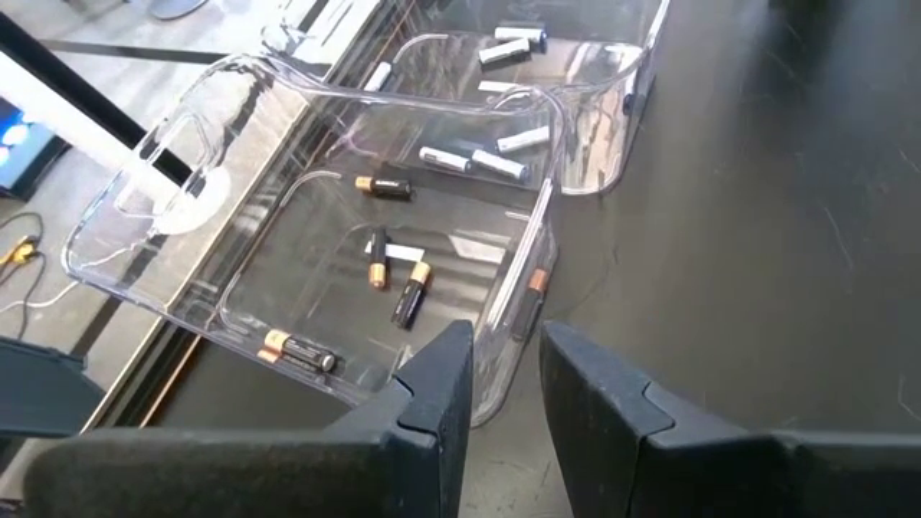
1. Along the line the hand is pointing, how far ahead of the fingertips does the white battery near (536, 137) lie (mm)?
Approximately 255 mm
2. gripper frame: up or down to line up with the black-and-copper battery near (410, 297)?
Down
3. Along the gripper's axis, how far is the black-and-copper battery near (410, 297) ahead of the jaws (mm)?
Approximately 181 mm
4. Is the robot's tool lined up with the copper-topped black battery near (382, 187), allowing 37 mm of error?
No
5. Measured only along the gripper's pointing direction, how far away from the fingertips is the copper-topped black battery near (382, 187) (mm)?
Approximately 251 mm
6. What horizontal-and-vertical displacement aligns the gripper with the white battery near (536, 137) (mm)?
41 mm right and 26 mm up
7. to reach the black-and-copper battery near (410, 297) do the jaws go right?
No
